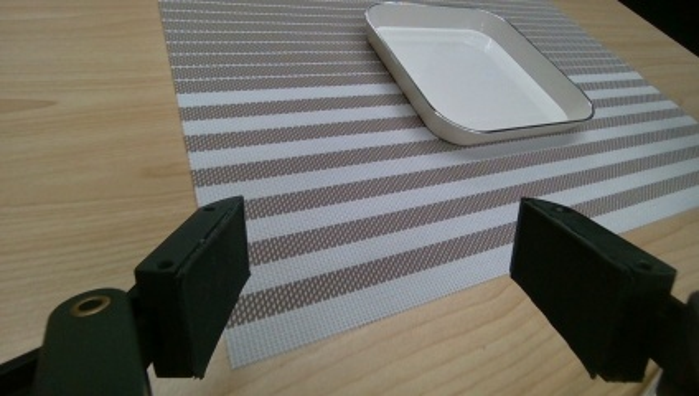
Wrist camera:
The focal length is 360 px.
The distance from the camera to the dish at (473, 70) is 29.7 cm.
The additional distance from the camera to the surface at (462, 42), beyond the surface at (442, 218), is 12.9 cm.
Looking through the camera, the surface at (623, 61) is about 39.0 cm away.
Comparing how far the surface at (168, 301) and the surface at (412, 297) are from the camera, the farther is the surface at (412, 297).
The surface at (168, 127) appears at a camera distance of 18.5 cm.
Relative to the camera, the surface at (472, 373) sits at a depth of 14.8 cm.
